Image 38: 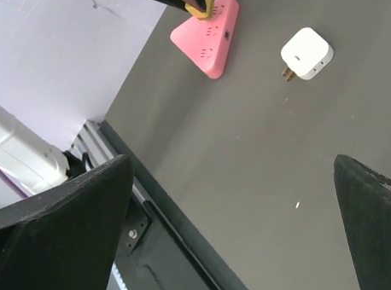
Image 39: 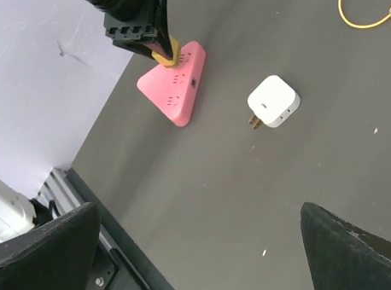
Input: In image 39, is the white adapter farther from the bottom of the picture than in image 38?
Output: no
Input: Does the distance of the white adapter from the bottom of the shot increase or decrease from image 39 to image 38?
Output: increase
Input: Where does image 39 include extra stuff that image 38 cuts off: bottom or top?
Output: top
